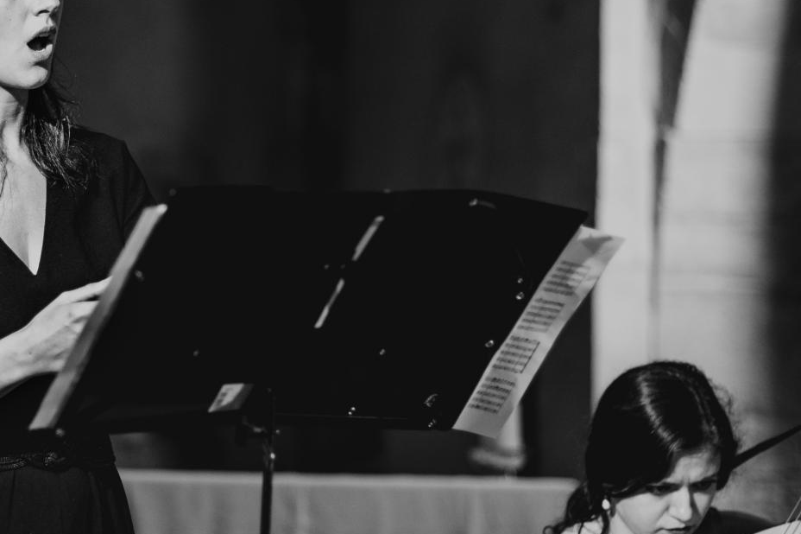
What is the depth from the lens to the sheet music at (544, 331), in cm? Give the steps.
Edges: (600, 231), (472, 434)
True size parallel to the image plane ~ 31.4 cm
Size in pixels = sqrt((600 - 472)**2 + (434 - 231)**2) = 240 px
Focal length ~ 4070 px
Distance = focal length * true size / size in pixels = 4070 * 31.4 / 240 = 532.5 cm
